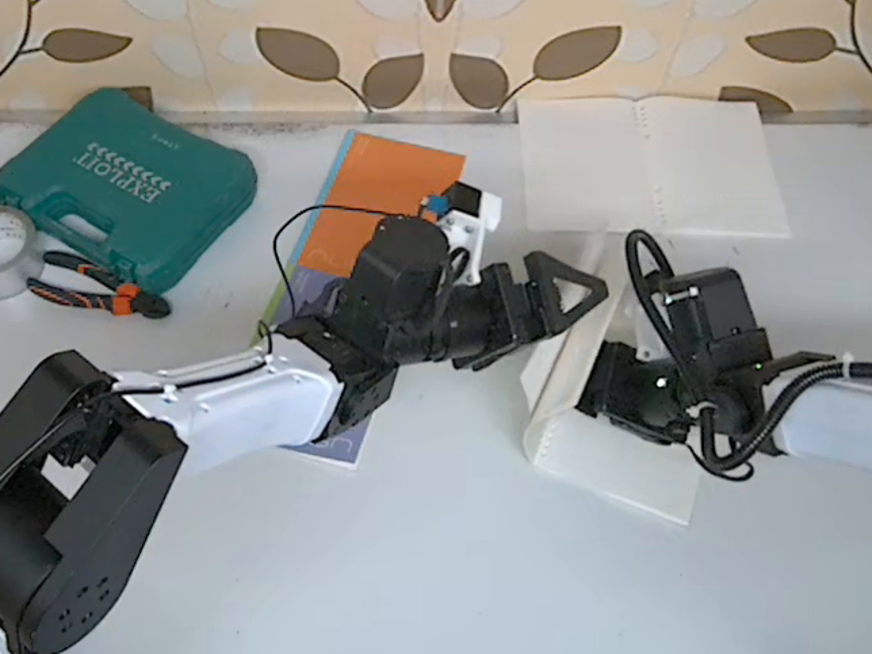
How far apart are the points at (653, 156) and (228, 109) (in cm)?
52.9
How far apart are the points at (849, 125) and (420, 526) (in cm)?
75.4
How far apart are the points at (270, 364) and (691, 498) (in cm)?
48.0
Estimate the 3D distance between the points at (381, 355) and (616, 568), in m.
0.353
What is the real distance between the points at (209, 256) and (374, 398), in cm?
45.1
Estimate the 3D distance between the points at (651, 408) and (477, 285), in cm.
19.5
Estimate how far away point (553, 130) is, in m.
1.218
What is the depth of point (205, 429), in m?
0.546
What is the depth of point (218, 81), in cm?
123.4
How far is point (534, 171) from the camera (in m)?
1.196
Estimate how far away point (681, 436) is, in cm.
89.4
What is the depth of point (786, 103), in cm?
125.5
